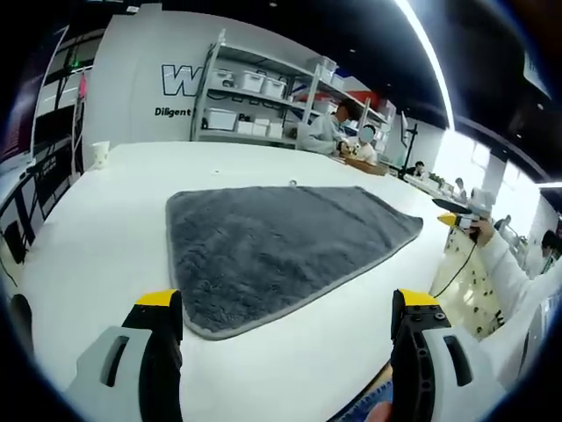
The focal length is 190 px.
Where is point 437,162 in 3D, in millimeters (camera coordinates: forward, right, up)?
(4174, 4787, 1525)

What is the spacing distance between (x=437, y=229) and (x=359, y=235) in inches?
19.93

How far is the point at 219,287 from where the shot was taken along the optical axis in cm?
18.2

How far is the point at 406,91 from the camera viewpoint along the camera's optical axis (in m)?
3.090

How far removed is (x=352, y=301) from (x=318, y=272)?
0.208 feet

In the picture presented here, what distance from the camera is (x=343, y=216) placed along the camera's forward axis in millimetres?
430

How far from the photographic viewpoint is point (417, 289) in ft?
0.801

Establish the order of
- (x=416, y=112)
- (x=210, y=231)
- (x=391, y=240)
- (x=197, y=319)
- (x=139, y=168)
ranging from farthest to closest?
(x=416, y=112) > (x=139, y=168) > (x=391, y=240) > (x=210, y=231) > (x=197, y=319)

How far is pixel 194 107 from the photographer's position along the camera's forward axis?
206.1 centimetres

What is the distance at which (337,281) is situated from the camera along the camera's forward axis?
23.7 centimetres

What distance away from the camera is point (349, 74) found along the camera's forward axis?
10.497 ft

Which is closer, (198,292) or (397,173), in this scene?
(198,292)

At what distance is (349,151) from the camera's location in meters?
1.513

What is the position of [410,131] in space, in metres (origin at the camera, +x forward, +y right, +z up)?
(1.752, 1.560, 0.983)

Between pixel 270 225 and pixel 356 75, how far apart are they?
455.8cm

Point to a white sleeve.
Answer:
[509, 272]

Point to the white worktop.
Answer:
(105, 256)

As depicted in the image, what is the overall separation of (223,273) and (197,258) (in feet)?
0.131

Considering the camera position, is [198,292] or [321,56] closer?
[198,292]
